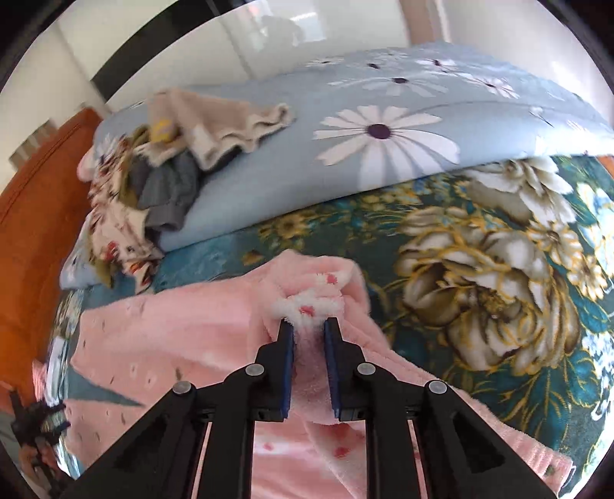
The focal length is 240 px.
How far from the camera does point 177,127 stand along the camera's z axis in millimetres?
387

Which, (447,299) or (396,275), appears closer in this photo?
(447,299)

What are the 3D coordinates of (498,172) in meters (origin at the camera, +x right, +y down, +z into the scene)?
(0.282, -0.135, 0.238)

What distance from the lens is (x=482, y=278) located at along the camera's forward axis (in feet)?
0.608

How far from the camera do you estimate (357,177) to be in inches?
11.05

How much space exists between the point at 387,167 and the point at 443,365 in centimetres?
23.3

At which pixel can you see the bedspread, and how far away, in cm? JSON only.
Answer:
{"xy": [480, 269], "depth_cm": 19.1}

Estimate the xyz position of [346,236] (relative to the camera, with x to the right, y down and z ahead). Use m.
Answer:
(0.047, -0.032, 0.272)

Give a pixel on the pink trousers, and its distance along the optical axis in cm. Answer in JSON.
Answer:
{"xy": [315, 296], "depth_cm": 12.2}

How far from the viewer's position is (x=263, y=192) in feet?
1.033

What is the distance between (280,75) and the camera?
81.0cm

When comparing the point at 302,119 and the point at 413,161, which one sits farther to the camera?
the point at 302,119

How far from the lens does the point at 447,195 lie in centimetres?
25.0

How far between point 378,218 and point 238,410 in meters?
0.256

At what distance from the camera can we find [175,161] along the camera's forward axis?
0.359 m

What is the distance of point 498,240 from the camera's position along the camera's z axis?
0.648 feet

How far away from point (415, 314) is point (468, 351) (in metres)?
0.063

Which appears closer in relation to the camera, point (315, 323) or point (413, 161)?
point (315, 323)

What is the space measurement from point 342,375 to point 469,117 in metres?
0.382
